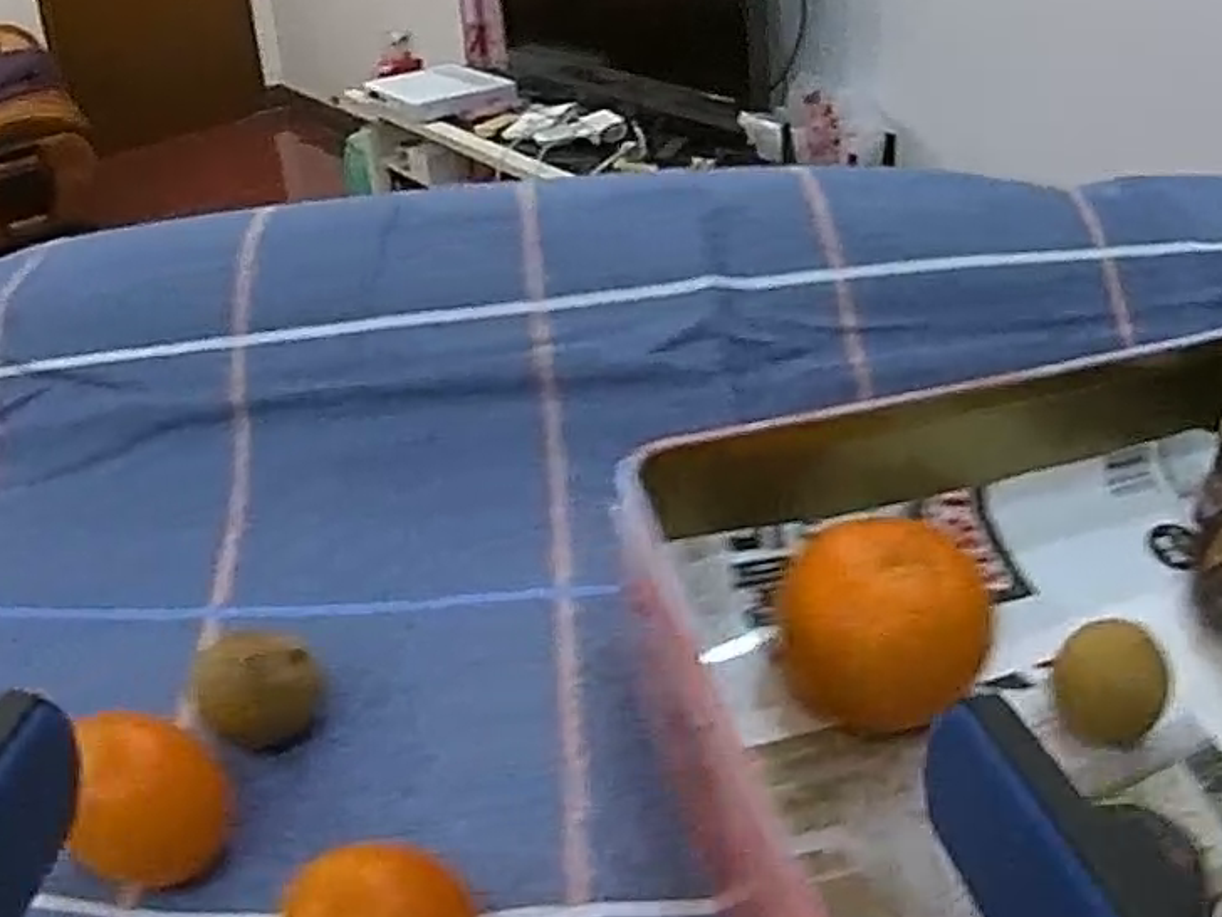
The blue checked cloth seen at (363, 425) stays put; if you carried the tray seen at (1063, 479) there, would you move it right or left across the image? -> left
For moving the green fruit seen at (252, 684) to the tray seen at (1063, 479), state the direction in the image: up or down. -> up
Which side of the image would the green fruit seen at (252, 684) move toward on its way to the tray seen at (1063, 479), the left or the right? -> right
